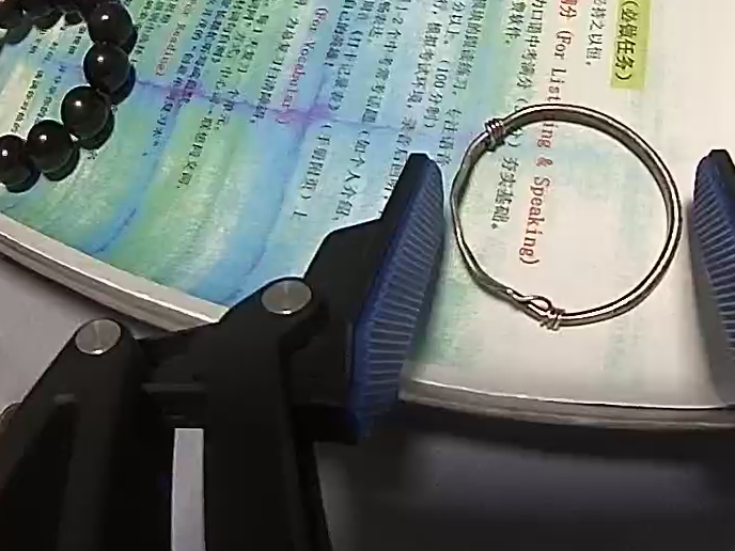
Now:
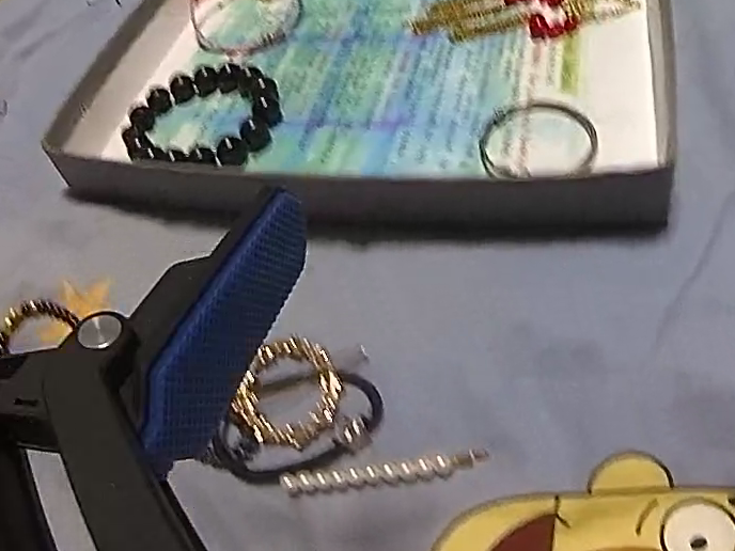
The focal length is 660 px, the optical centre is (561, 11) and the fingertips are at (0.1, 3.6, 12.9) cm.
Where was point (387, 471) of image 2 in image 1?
out of view
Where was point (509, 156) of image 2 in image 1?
[505, 222]
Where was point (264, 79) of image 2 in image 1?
[111, 6]
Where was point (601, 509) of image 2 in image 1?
out of view
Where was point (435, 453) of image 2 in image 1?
out of view
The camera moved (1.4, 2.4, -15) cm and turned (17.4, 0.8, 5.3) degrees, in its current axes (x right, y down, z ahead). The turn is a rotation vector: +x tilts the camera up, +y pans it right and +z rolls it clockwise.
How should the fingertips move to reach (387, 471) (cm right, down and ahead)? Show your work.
Same point in image 1: out of view, so can't triangulate
Depth by eye ≈ 16.0 cm
Right of the camera ≈ -5.3 cm
Down from the camera ≈ 14.1 cm
Offset = (right, down, depth) - fingertips = (-5.3, 14.1, 16.0) - (0.1, 3.6, 12.9) = (-5.4, 10.5, 3.1) cm
Would closing now pinch that exact spot? no
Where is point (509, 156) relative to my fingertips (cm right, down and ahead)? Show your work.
Same point in image 1: (505, 222)
Lens distortion: small
Without the rotation = (505, 222) rotated by (-17.4, -0.8, -5.3) degrees = (519, 481)
Shift in y = 481 - 156 = 325 px
Pixels from centre = 481 - 11 = 470 px
Depth = (focal length · move down - pixels from centre · move ahead) / shift = (660 · 2.4 - 470 · (-15)) / 325 = (1584 - (-7050)) / 325 = 8634 / 325 = 26.6 cm
Right of the camera ≈ -2.1 cm
Down from the camera ≈ 6.0 cm
Offset = (right, down, depth) - fingertips = (-2.1, 6.0, 26.6) - (0.1, 3.6, 12.9) = (-2.2, 2.4, 13.7) cm
Would closing now pinch that exact spot? no
